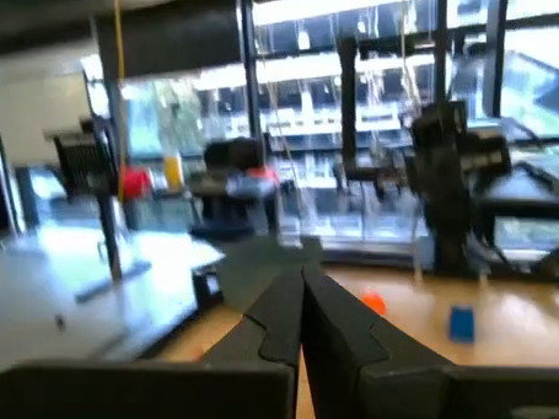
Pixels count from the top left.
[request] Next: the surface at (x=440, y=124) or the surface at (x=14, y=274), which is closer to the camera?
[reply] surface at (x=440, y=124)
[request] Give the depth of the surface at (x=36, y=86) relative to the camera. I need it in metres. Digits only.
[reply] 3.72
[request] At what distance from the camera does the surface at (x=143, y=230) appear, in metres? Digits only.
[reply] 4.18
